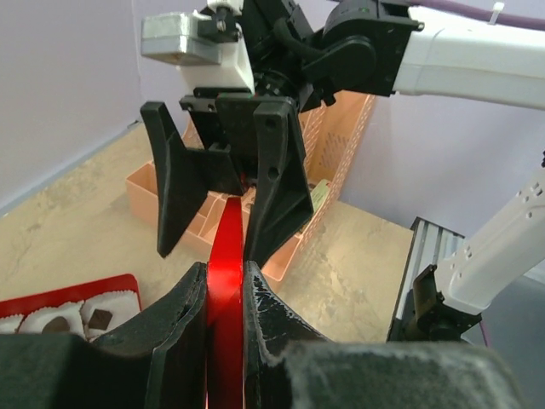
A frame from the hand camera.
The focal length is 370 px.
The camera sees the spot at pixel x=154, y=138 at a depth of 28.1 cm.
Straight-line distance, the spot at pixel x=154, y=138 to the spot at pixel x=117, y=340: 23.4 cm.
As the crow flies, the spot at pixel x=378, y=176 to the spot at pixel x=257, y=247 is 58.0 cm.
In this photo, of the spot at pixel x=257, y=247 and the spot at pixel x=117, y=340, the one closer to the camera is the spot at pixel x=117, y=340.
Measured in 3D, the distance from the spot at pixel x=87, y=71 to the spot at pixel x=528, y=294 is 96.4 cm.
